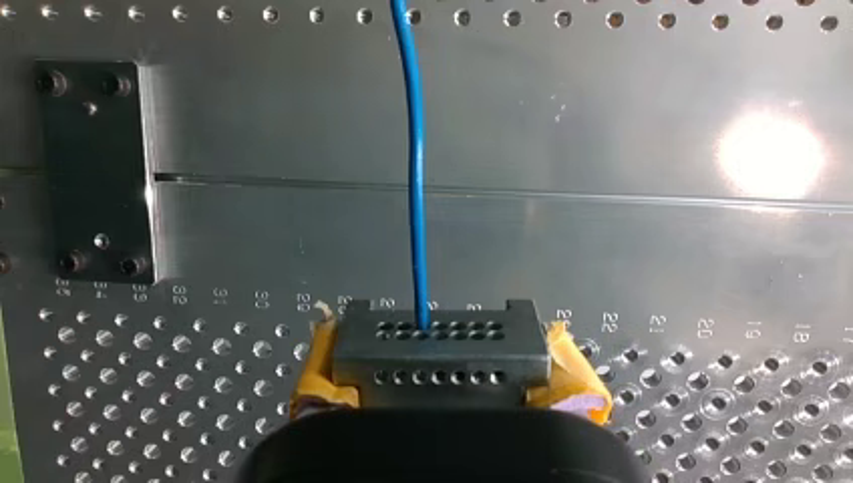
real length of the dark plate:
0.099 m.
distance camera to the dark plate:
0.275 m.
